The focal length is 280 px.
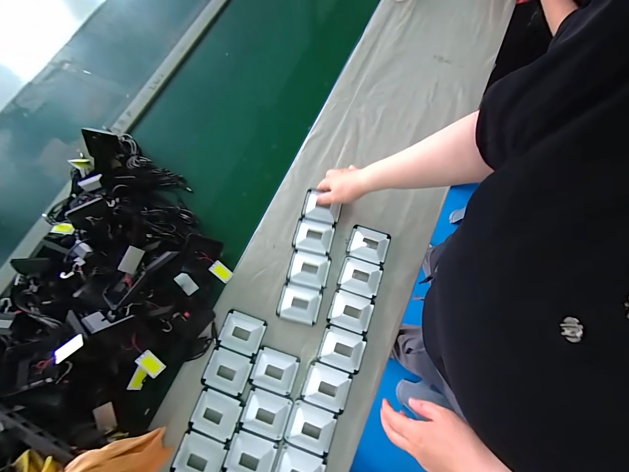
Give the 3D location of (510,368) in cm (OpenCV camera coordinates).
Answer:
(21.5, 14.5, 31.2)

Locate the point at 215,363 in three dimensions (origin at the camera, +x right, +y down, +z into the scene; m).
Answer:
(-0.179, 0.232, 0.516)

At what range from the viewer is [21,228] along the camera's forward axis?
0.64m

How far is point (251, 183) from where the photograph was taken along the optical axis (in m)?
0.64

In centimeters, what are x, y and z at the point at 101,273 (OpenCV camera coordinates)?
(-37.8, 6.6, 50.4)

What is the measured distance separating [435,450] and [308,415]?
0.22 metres

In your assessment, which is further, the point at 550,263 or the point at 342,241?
the point at 342,241

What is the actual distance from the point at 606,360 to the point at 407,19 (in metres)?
0.87

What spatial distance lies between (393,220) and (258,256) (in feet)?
0.96

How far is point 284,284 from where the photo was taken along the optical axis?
565mm

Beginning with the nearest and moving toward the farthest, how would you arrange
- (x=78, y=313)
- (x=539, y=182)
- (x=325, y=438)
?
(x=539, y=182) < (x=325, y=438) < (x=78, y=313)

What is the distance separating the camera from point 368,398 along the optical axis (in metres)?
0.51

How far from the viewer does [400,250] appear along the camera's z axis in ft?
1.96

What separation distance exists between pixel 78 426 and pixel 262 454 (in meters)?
0.29

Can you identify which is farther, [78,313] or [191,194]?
[191,194]

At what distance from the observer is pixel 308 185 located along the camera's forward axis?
63.0 cm

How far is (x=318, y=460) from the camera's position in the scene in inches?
18.56

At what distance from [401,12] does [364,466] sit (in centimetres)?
156.9

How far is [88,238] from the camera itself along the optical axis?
0.49m

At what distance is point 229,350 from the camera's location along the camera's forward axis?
1.731 ft

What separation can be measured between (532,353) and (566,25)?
82.8cm

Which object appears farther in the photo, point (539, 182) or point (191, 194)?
point (191, 194)

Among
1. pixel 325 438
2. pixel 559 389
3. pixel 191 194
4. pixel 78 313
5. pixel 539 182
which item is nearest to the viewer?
pixel 559 389
